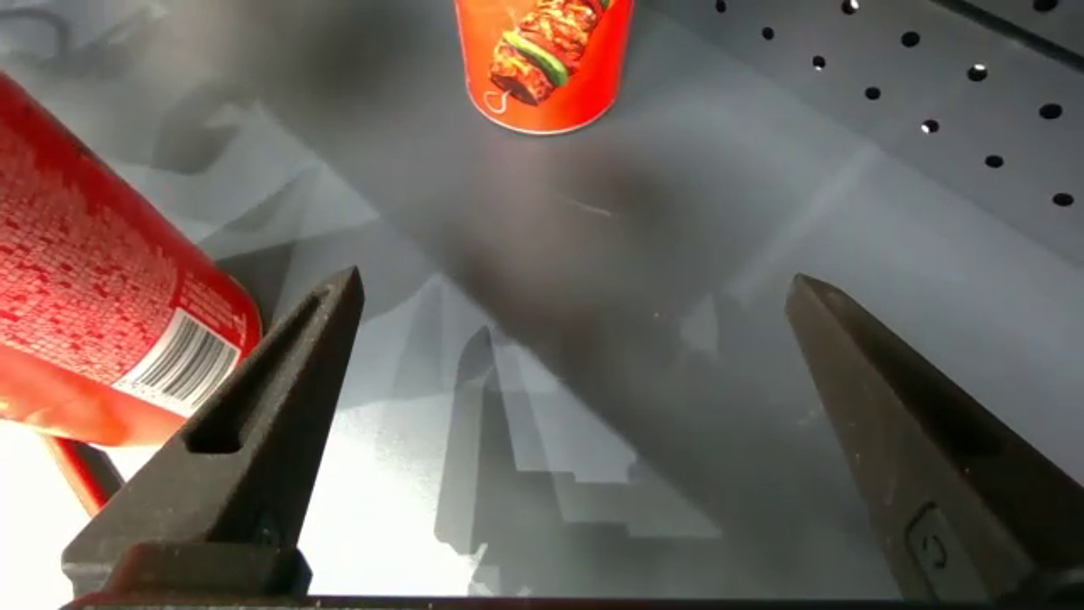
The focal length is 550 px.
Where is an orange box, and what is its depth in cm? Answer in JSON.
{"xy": [544, 44], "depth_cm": 21.0}
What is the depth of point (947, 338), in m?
0.209
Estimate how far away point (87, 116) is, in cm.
26.3
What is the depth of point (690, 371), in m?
0.200
